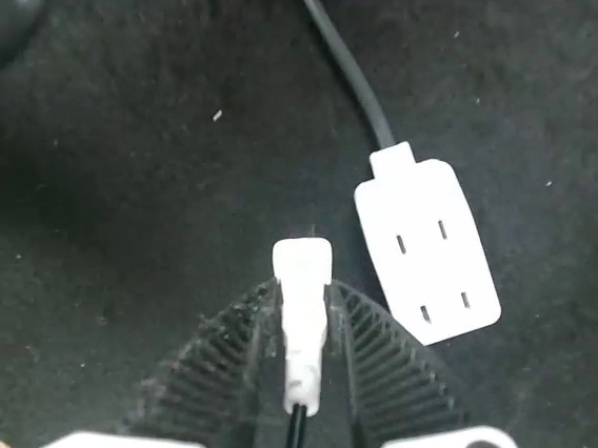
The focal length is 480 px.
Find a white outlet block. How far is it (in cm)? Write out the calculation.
Position in the image: (426, 246)
Opposite edges: (391, 146), (455, 336)
Span in pixels = sqrt((455 - 391)^2 + (336 - 146)^2) = 200 px
Actual span ≈ 5.7 cm
Distance = focal length * actual span / span in pixels = 480 * 5.7 / 200 = 13.7 cm
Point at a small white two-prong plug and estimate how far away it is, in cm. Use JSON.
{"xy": [300, 264], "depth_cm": 12.8}
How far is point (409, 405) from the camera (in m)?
0.09
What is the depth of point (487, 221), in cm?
14.9
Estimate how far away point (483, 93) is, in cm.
13.9
